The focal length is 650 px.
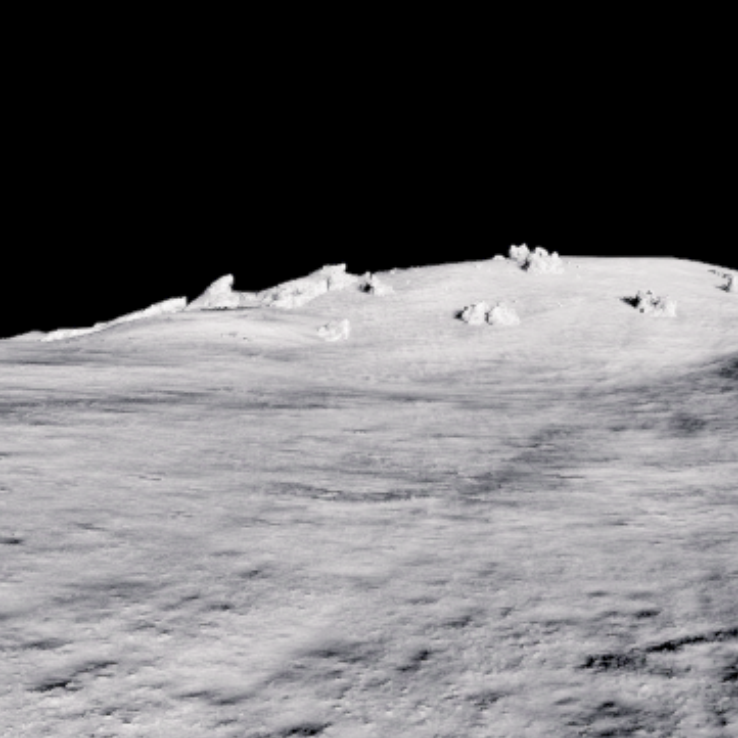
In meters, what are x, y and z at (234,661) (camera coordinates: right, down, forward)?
(-1.91, 4.19, 9.12)

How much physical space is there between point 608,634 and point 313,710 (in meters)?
4.98

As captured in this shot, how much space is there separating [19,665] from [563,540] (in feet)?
35.5

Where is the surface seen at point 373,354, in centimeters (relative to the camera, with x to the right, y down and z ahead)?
(65, -114, 6769)

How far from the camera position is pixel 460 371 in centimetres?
6229

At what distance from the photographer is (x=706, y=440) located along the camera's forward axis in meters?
27.3

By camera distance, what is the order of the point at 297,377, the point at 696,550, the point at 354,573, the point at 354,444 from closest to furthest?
1. the point at 354,573
2. the point at 696,550
3. the point at 354,444
4. the point at 297,377

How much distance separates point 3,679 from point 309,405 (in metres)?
24.7

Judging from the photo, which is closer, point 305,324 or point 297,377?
point 297,377

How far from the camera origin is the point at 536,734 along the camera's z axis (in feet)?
24.0

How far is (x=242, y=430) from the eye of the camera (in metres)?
25.0

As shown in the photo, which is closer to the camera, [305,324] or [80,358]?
[80,358]

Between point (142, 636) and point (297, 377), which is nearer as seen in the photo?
point (142, 636)

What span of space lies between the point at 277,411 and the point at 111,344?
1413 inches

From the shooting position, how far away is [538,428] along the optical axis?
30.8m

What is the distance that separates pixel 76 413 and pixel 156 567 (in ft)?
50.7

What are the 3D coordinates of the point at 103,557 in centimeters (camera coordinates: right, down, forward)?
(-491, 357, 1246)

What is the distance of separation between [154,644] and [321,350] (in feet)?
191

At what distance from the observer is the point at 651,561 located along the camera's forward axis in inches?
520

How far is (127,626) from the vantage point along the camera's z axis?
994 centimetres

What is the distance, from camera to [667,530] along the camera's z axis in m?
15.3

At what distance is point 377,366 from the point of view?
61135mm

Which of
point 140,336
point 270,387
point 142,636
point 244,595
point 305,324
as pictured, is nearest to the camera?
point 142,636
